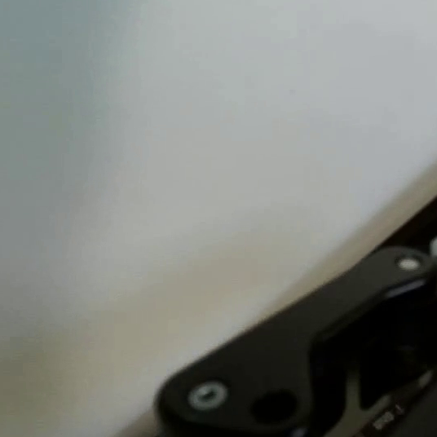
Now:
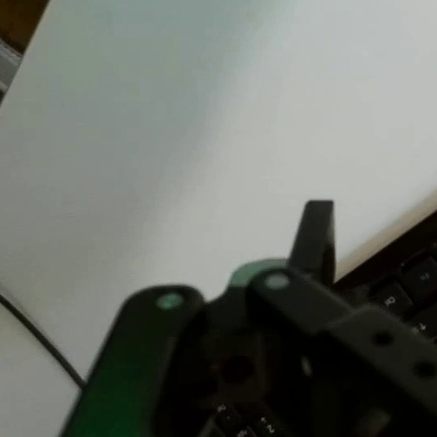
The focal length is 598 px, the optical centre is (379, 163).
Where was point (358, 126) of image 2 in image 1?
[278, 96]
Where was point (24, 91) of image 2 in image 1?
out of view
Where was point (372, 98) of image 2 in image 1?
[298, 49]
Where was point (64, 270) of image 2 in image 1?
out of view
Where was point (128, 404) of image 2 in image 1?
on the gripper
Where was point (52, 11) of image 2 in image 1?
out of view
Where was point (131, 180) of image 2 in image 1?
out of view
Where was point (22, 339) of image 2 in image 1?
out of view
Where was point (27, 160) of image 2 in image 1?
out of view
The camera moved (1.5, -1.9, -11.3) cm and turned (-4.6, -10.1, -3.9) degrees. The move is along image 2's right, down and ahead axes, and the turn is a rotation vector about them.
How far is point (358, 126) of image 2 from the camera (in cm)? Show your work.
Match in image 1: (278, 96)
Lens distortion: small
With the camera's turn undone = (278, 96) rotated by (4.6, 10.1, 3.9) degrees = (390, 45)
Disparity in y = 45 - 126 = -81 px
Pixels from centre = 45 - 163 = -118 px
Depth = (focal length * move down - pixels from centre * move ahead) / disparity = (598 * (-1.9) - (-118) * (-11.3)) / (-81) = (-1136.2 - 1333.4) / (-81) = -2469.6 / (-81) = 30.5 cm
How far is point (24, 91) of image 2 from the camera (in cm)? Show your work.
Match in image 1: out of view, so can't triangulate
Depth ~ 34.0 cm
